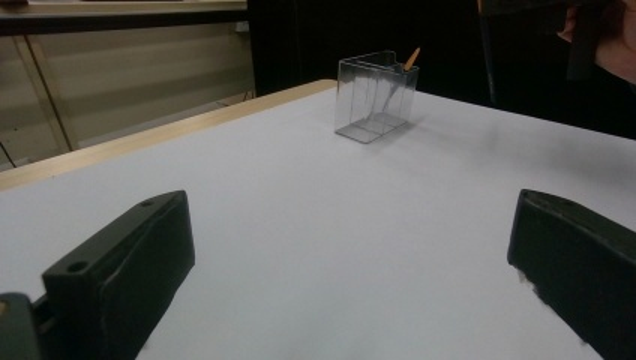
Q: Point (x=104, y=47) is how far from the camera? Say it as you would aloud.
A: one hundred twenty-nine centimetres
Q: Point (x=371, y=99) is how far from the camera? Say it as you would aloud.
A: forty-two centimetres
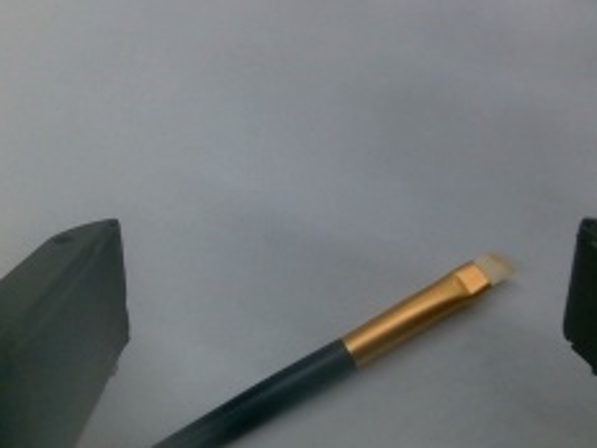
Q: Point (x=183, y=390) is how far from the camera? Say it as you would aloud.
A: thirteen centimetres
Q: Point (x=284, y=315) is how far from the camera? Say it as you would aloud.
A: thirteen centimetres
